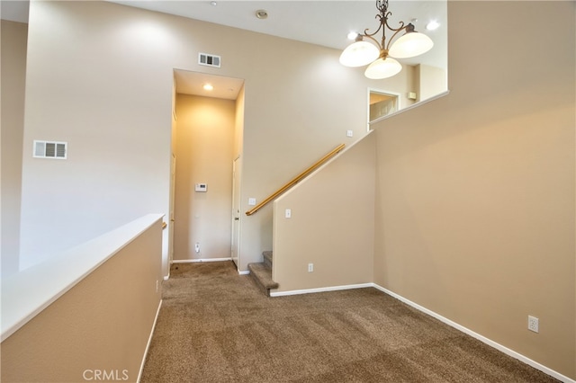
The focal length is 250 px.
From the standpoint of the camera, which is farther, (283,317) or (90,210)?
(90,210)

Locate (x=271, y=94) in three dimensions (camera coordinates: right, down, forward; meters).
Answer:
(-0.32, -1.86, 4.77)

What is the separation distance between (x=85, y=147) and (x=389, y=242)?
494 cm

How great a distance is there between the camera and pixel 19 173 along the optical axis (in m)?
4.16

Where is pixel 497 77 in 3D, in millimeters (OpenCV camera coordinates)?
(2065, -1124, 2453)

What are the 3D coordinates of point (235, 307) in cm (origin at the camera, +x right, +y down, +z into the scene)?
(-69, 152, 324)

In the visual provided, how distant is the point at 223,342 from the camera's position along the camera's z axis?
248 cm

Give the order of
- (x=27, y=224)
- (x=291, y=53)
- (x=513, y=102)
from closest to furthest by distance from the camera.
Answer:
(x=513, y=102)
(x=27, y=224)
(x=291, y=53)

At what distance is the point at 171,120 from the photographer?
4.31 m

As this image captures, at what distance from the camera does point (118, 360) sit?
143cm

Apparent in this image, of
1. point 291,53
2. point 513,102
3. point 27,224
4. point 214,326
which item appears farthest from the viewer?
point 291,53

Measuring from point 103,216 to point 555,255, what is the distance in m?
5.49

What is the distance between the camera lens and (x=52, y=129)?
379 centimetres

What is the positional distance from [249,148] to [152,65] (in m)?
2.11

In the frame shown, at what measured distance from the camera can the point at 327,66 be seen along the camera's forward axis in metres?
5.17

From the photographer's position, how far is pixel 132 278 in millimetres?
1780

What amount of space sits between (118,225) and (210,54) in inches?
131

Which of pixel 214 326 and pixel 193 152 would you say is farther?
pixel 193 152

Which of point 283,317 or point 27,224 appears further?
point 27,224

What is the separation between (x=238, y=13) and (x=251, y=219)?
3.58 meters

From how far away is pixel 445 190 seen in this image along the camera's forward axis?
2.95 meters

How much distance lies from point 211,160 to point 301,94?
2.38m

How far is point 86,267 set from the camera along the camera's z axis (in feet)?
3.38
